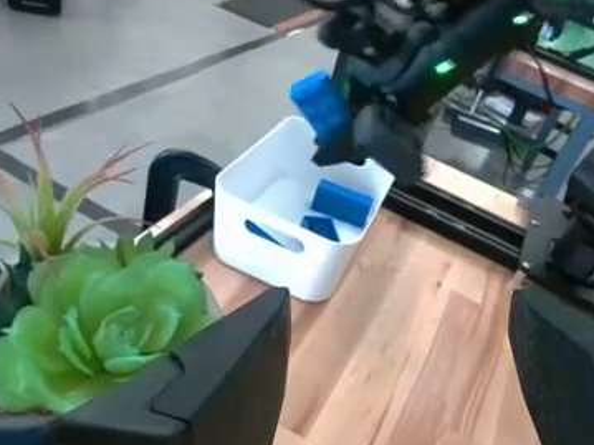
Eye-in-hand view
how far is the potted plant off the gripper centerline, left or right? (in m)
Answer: left: 0.132 m
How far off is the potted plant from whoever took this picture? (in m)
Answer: 0.223 m
